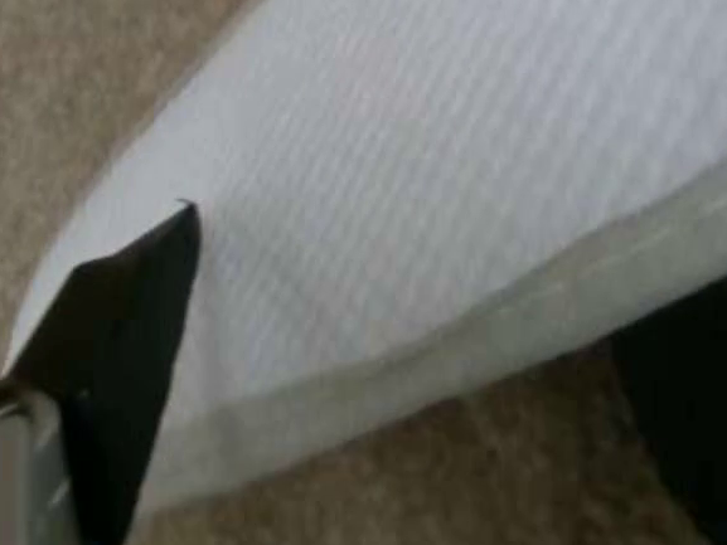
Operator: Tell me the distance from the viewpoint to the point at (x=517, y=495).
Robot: 14.0 centimeters
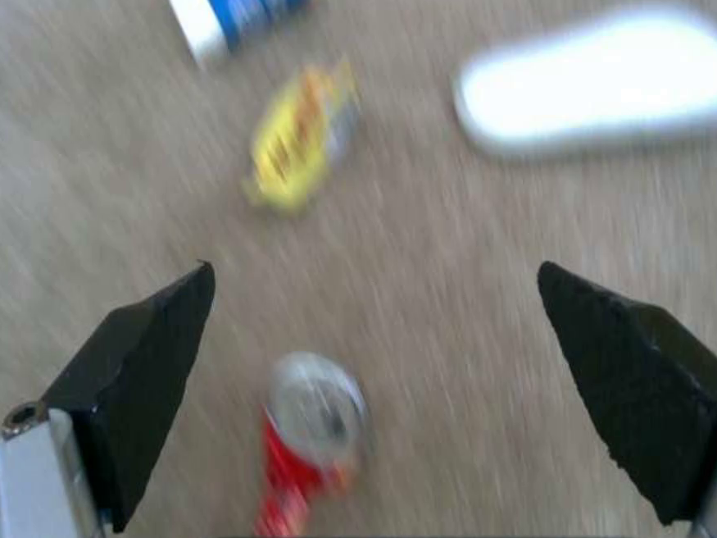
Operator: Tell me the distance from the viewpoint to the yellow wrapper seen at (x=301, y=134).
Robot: 32.3 centimeters
